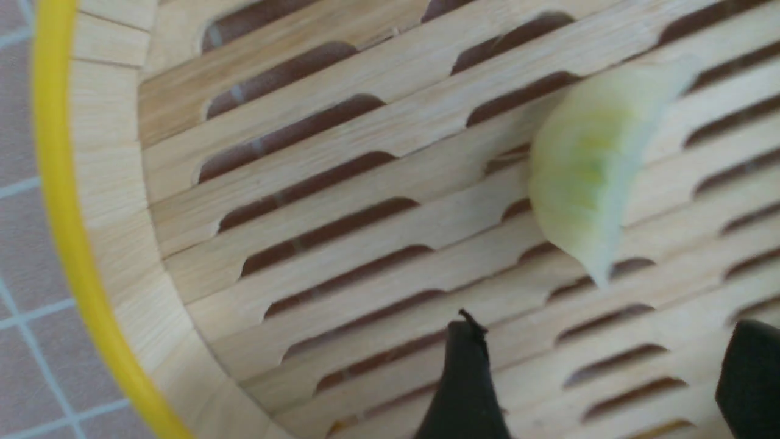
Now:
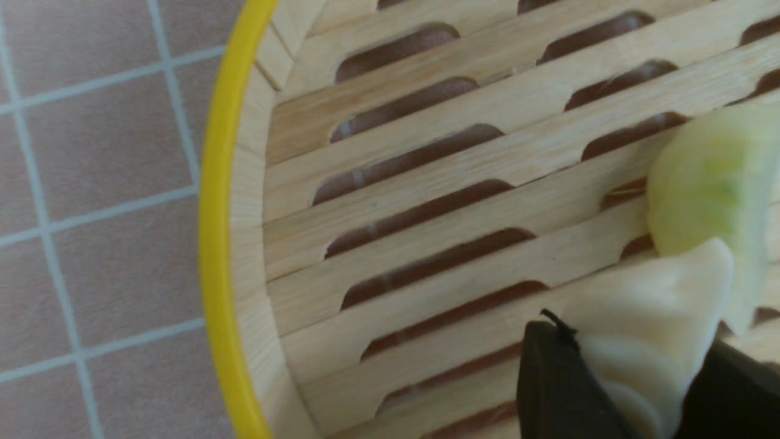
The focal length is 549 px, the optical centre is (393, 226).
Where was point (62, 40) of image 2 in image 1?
out of view
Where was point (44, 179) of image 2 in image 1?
out of view
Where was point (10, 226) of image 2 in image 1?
out of view
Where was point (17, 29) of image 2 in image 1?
out of view
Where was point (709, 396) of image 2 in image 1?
on the gripper
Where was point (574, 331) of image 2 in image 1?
on the gripper
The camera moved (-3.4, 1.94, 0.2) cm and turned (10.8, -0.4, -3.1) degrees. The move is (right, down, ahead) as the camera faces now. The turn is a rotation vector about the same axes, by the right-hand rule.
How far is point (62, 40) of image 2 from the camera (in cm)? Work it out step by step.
Match in image 1: out of view, so can't triangulate
Estimated depth ≈ 17.1 cm
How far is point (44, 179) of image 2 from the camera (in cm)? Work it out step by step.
Match in image 1: out of view, so can't triangulate
Estimated depth ≈ 16.9 cm
